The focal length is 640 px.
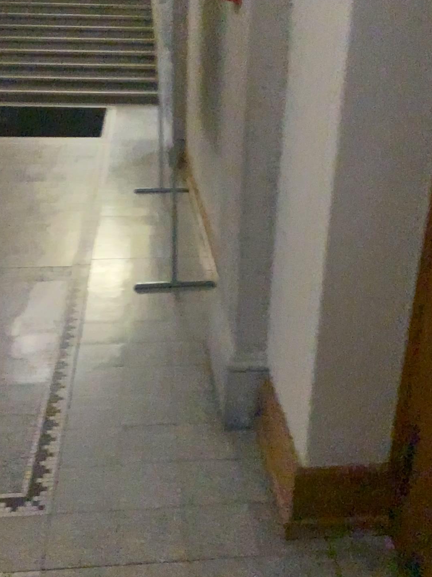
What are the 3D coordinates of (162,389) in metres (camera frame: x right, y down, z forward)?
(-0.21, 0.39, 2.53)

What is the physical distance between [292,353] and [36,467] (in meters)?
0.92

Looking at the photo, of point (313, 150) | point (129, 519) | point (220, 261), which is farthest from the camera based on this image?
point (220, 261)

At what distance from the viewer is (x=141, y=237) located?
4.04 meters

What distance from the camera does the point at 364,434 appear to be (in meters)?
1.82

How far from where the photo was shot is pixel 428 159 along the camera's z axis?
149 cm

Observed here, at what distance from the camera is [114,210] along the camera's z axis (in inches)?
178

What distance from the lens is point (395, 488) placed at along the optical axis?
184 cm

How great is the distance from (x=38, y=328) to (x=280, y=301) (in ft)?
4.48

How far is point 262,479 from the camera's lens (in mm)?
2078

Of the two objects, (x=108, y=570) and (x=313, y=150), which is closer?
(x=313, y=150)

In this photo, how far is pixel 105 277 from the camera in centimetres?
349

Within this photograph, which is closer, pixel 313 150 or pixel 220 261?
pixel 313 150

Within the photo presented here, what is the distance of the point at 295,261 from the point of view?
1.85 m

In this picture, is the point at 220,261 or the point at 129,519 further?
the point at 220,261

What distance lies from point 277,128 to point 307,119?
0.26 metres

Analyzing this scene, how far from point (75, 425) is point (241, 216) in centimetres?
96

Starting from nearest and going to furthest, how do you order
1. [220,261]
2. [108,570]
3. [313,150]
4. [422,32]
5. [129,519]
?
1. [422,32]
2. [313,150]
3. [108,570]
4. [129,519]
5. [220,261]

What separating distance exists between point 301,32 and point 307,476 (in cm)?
122

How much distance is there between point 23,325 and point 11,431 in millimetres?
797

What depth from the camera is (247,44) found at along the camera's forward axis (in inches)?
72.5

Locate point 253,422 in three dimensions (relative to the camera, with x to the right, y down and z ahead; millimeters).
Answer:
(132, 475, 2301)

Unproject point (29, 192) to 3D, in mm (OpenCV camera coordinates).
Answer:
(-1442, -741, 4877)
